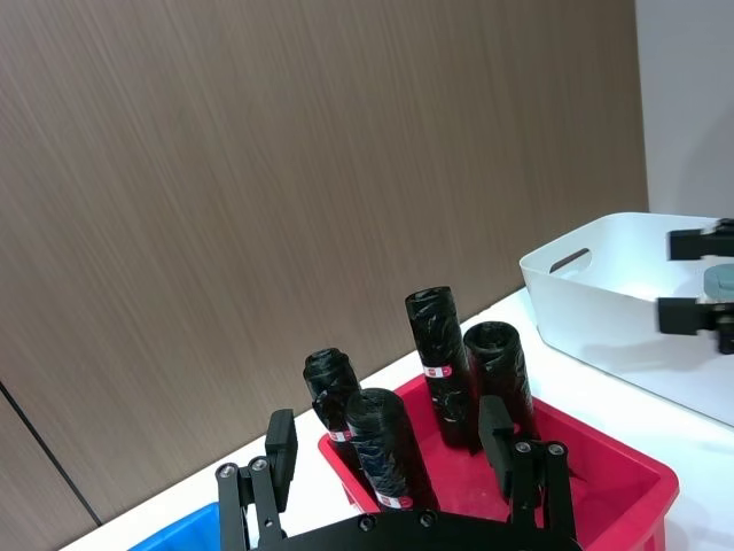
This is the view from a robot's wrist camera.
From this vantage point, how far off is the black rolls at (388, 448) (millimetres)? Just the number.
290
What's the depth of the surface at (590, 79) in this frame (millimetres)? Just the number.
731
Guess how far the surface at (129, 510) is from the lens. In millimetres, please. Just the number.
520
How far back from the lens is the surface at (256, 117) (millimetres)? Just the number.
512
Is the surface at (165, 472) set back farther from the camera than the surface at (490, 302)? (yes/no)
no
